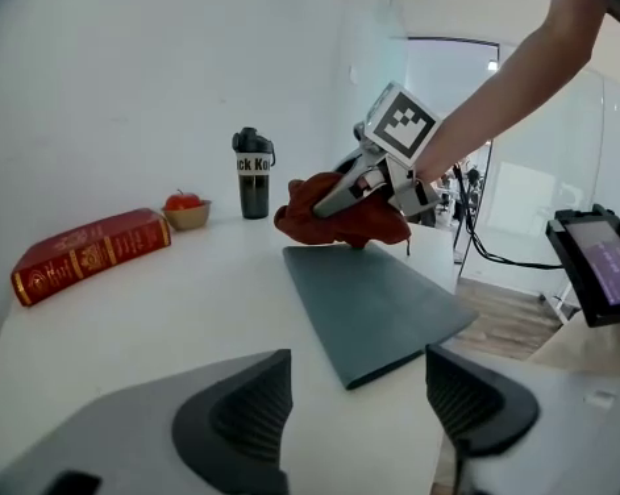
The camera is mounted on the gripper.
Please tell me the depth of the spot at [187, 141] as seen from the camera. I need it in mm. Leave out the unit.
472

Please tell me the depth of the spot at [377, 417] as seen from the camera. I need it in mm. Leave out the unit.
92

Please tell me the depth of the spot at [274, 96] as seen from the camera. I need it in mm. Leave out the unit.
626

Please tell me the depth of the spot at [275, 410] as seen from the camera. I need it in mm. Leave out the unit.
66

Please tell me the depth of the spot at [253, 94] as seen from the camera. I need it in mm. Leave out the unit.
565

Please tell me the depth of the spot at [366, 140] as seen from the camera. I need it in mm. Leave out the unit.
227

